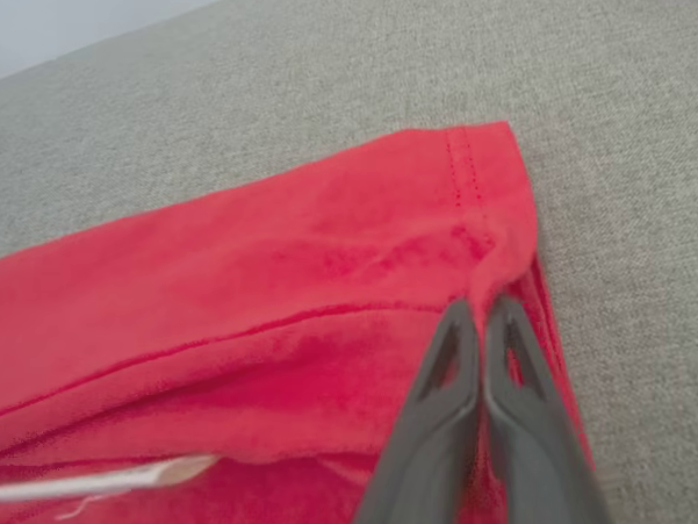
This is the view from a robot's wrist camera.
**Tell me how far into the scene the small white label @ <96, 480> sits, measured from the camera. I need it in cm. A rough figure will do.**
14cm.

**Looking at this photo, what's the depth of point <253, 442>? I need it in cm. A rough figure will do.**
12cm.

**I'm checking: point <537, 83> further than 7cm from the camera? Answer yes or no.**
Yes.

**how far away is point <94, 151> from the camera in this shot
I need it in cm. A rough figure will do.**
26cm.

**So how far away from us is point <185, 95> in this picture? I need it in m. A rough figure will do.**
0.26m.

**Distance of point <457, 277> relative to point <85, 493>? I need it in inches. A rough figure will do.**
4in.

